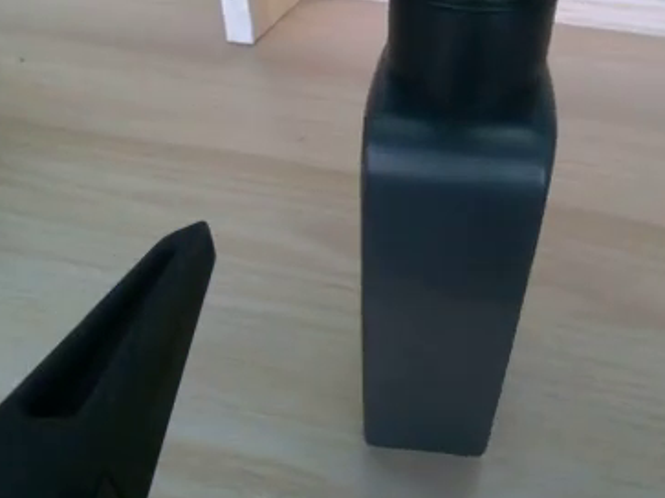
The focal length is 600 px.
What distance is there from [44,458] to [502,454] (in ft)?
0.398

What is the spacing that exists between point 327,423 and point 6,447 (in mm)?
106

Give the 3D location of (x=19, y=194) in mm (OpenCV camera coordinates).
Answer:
(-127, -22, 264)

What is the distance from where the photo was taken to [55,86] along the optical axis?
1.113ft

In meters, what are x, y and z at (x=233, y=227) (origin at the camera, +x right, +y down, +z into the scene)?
(-0.037, -0.008, 0.241)

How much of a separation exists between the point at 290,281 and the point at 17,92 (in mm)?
213

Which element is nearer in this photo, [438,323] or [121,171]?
[438,323]

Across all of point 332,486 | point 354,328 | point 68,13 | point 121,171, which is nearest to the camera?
point 332,486

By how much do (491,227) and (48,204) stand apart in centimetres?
20.7

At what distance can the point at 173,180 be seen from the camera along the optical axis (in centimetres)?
26.7

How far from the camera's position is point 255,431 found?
0.170m

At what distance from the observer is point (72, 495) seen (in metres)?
0.072

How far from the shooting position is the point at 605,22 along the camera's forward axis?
1.200 feet

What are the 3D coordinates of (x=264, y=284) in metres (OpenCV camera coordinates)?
(-0.023, 0.013, 0.216)

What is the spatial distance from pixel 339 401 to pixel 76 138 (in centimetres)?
19.8

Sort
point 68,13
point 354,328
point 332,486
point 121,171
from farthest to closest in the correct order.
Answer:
point 68,13 → point 121,171 → point 354,328 → point 332,486

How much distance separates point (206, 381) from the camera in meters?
0.185

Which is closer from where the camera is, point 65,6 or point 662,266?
point 662,266

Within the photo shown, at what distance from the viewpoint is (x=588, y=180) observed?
0.833 ft

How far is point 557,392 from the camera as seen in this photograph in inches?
6.82

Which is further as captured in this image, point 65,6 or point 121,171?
point 65,6

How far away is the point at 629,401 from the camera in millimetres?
169

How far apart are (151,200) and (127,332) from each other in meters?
0.171
